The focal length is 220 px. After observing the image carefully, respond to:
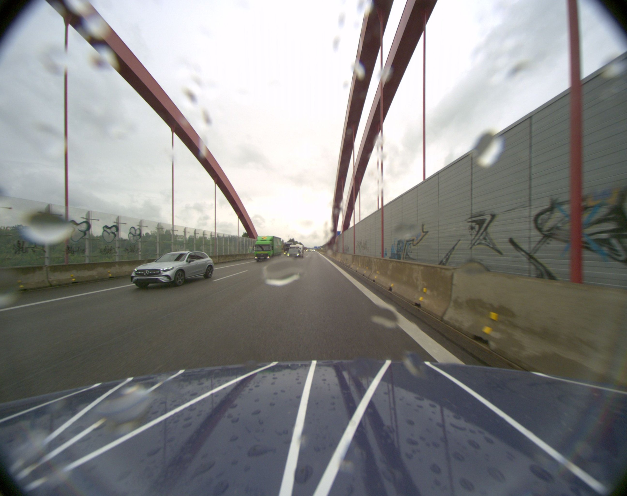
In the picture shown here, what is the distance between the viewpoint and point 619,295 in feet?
12.1

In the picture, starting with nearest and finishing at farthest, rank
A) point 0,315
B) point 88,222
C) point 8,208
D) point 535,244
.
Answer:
point 535,244, point 0,315, point 8,208, point 88,222

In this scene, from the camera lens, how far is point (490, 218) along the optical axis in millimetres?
6435

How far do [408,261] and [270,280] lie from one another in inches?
302

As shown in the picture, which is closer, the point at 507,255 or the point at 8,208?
the point at 507,255

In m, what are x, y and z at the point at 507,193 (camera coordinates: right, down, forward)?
(5.13, -1.51, 5.87)

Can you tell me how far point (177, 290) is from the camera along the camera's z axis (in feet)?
32.6

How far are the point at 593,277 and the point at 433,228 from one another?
228 inches

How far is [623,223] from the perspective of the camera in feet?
11.9

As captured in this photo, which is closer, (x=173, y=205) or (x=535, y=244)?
(x=535, y=244)

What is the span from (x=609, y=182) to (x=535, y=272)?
2190 mm

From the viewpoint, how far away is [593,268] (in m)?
4.05

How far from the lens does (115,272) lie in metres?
13.9

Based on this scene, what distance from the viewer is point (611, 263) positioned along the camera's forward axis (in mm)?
3723

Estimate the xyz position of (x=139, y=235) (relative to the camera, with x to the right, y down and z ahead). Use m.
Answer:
(-13.62, -1.18, 17.13)

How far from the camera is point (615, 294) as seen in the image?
3.71 meters

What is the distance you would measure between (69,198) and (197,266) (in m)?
9.83

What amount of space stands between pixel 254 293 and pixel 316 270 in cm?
862

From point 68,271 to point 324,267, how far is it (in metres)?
15.2

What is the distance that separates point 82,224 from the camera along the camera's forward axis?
12972 millimetres

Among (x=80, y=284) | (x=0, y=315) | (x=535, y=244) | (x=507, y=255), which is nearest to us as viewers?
(x=535, y=244)

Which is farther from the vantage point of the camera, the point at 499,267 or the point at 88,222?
the point at 88,222

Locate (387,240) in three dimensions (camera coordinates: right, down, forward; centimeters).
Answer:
(528, -68, 1592)
